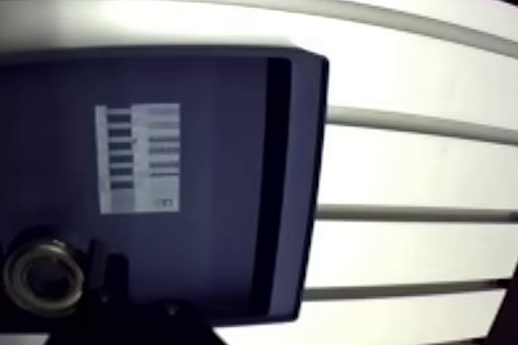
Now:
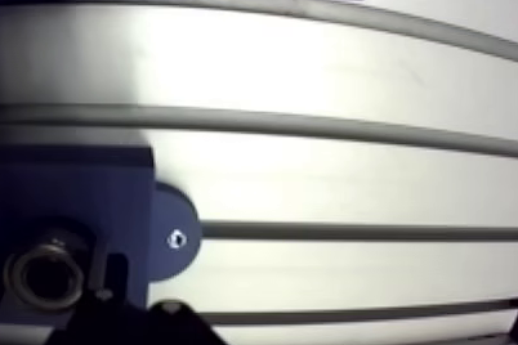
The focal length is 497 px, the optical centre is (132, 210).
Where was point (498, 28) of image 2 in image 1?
[419, 278]
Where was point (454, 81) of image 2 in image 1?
[374, 321]
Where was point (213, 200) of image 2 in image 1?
out of view
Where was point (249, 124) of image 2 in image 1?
out of view
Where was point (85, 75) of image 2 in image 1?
hidden
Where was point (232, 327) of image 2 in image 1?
out of view
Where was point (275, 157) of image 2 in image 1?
out of view
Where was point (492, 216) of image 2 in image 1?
out of view
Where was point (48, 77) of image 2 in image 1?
out of view
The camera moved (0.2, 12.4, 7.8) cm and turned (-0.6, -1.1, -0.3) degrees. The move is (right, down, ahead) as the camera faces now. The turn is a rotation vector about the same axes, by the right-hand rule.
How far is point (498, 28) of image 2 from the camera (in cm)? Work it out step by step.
Same point in image 1: (419, 278)
Lens distortion: too large to triangulate
Depth ~ 17.4 cm
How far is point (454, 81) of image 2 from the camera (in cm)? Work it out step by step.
Same point in image 1: (374, 321)
Lens distortion: too large to triangulate
Depth ~ 18.6 cm
